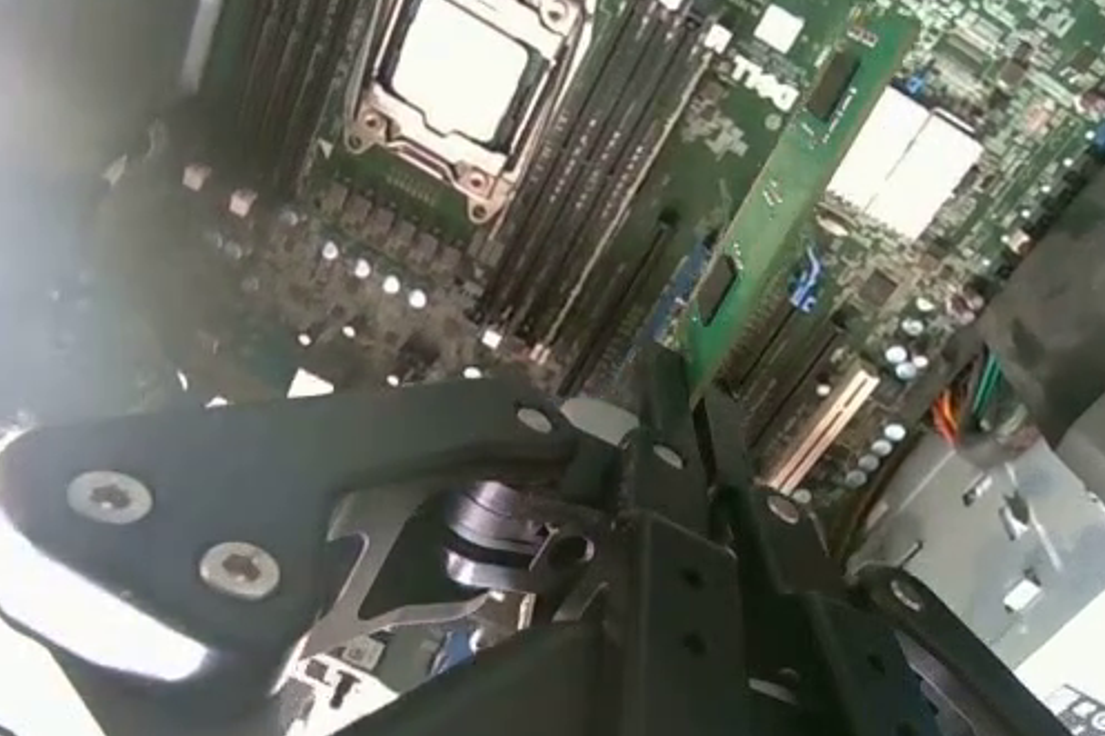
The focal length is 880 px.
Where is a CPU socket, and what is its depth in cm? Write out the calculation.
Pixel: (476, 45)
Opposite edges: (369, 40), (556, 105)
Size in the image = √((556 − 369)² + (105 − 40)²) = 198 px
Physical size ≈ 7.4 cm
Distance = focal length × physical size / size in the image = 880 × 7.4 / 198 = 32.9 cm
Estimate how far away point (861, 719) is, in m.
0.09
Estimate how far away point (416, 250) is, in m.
0.37
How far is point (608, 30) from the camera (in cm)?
31.9
